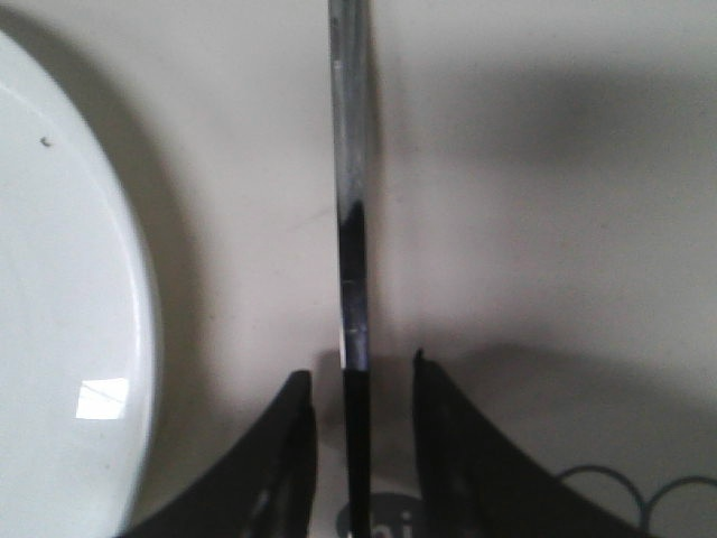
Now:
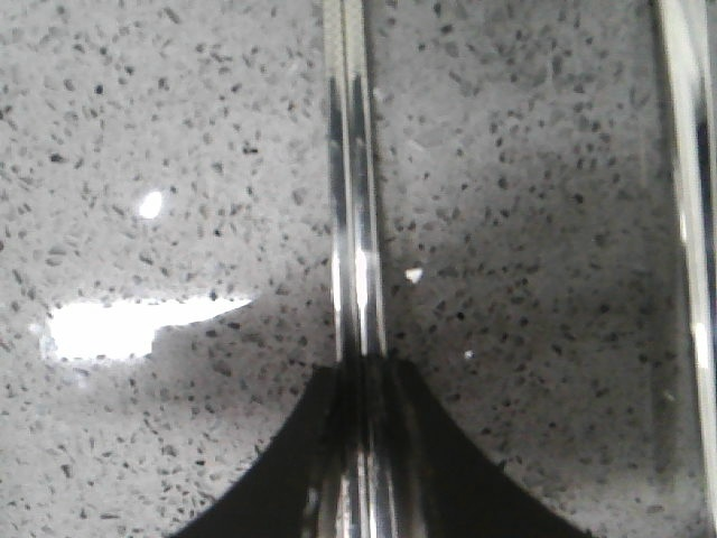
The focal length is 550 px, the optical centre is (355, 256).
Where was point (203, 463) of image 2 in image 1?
out of view
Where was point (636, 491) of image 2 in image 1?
out of view
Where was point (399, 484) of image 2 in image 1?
on the gripper
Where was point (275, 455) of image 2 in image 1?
on the gripper
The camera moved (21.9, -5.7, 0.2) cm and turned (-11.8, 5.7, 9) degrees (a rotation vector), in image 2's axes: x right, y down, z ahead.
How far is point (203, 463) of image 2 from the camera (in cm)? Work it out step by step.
Match in image 1: out of view, so can't triangulate
Depth: about 12.8 cm
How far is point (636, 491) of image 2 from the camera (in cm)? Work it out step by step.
Match in image 1: out of view, so can't triangulate
Depth: about 12.7 cm
